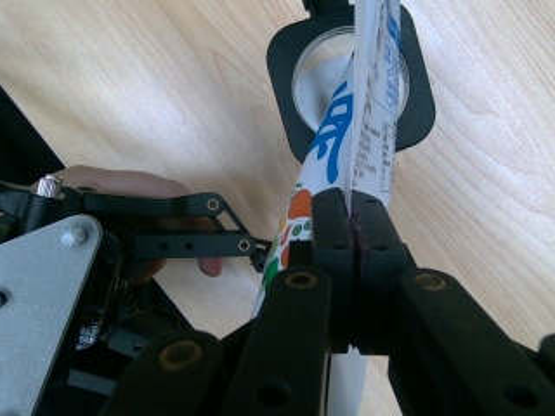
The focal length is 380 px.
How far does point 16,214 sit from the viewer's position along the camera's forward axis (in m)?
0.121

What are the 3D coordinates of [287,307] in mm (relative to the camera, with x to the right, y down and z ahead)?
(2, 17, 65)

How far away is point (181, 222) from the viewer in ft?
0.572

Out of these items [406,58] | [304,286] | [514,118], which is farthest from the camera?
[514,118]

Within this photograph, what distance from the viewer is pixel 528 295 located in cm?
25.2

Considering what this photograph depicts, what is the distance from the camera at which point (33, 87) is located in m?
0.292

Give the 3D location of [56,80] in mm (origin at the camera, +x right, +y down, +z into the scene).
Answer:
(-160, -93, 289)

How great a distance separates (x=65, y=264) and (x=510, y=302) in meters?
0.273

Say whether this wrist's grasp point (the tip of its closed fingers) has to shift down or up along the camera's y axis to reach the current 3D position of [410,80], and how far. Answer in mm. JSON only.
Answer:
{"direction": "up", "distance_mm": 68}

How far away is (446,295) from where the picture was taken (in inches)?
2.64

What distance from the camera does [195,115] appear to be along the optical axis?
276 mm

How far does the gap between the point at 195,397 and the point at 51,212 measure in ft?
0.321

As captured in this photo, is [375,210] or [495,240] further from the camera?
[495,240]

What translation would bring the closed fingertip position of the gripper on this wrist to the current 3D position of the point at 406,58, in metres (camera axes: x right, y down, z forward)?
(0.043, -0.078, 0.064)

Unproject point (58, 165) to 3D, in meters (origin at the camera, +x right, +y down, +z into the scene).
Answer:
(-0.170, -0.033, 0.309)

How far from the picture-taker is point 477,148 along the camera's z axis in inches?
9.79

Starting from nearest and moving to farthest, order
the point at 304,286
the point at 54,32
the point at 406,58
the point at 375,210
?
the point at 304,286 < the point at 375,210 < the point at 406,58 < the point at 54,32

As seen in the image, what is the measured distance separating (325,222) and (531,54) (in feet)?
0.790

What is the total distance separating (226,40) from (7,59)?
0.163 metres

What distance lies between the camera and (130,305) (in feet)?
0.581

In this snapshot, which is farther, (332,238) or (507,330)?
(507,330)

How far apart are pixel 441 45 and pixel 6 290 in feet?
0.873

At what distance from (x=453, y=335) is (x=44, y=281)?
0.104 meters

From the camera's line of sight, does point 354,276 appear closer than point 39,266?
Yes

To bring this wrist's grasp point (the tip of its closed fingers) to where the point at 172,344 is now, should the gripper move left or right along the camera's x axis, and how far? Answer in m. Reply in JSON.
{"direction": "left", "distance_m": 0.035}

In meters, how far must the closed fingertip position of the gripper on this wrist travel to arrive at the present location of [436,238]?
0.175

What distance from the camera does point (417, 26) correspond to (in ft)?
0.812
